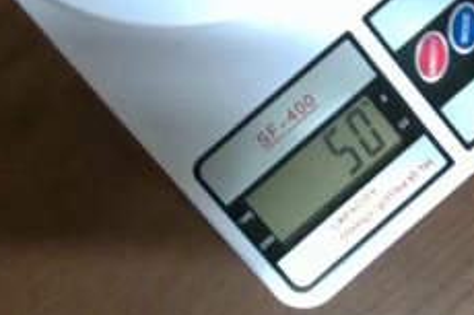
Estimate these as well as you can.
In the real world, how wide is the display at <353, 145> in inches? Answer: 0.8 inches
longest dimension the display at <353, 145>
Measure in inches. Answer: 2.0 inches
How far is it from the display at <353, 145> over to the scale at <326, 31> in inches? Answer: 1.4 inches
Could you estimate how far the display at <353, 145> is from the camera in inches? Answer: 8.5 inches
